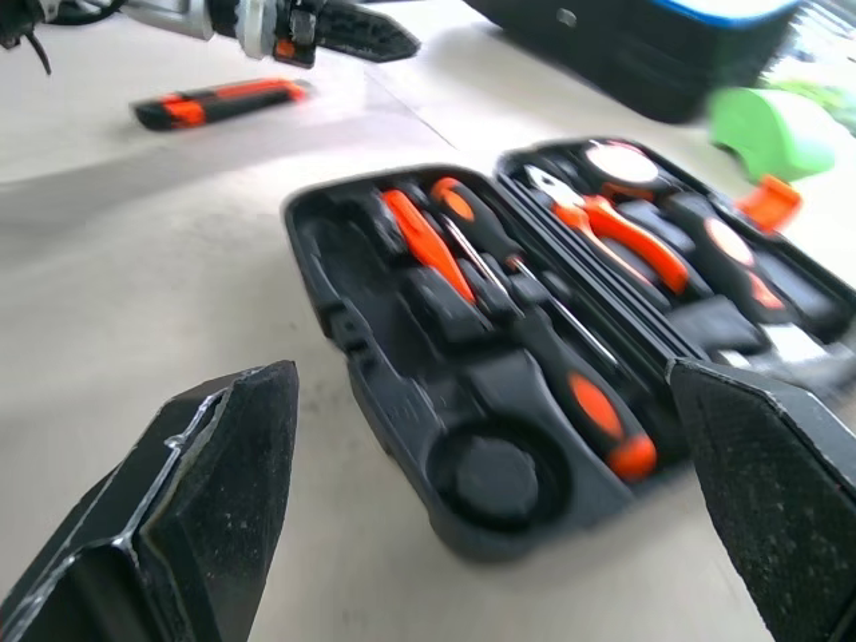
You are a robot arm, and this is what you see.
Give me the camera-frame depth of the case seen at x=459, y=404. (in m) 0.231 m
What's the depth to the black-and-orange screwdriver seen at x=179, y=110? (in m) 0.392 m
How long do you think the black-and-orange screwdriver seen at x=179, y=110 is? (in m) 0.141 m
